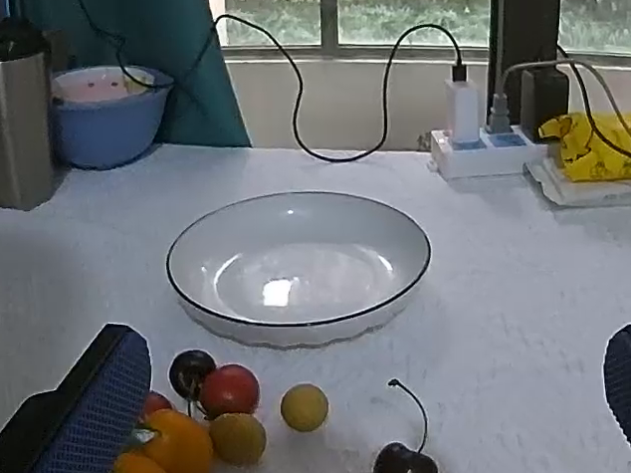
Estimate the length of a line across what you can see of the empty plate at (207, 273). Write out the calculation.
Physical size ≈ 17.0 cm
Opposite edges: (168, 277), (430, 261)
Apparent size = √((430 - 168)² + (277 - 261)²) = 262 px
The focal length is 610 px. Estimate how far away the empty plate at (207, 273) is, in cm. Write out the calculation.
Distance = focal length · physical size / apparent size = 610 · 17.0 / 262 = 39.6 cm
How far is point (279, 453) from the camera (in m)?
0.271
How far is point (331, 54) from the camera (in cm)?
211.7
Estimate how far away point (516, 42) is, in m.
0.666
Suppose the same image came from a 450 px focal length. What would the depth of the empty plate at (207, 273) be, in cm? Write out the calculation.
Distance = focal length · physical size / apparent size = 450 · 17.0 / 262 = 29.2 cm
